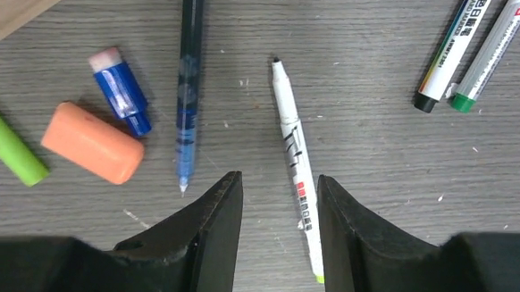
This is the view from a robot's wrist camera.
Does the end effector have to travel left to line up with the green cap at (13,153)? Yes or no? Yes.
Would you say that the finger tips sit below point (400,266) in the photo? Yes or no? No.
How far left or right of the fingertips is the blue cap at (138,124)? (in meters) Left: 0.065m.
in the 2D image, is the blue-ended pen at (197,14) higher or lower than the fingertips Higher.
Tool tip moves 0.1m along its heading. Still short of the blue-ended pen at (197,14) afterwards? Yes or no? No.
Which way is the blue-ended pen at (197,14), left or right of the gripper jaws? Left.
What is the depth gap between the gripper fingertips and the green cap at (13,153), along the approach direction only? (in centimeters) 1.7cm.
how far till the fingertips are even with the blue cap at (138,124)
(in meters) 0.027m.
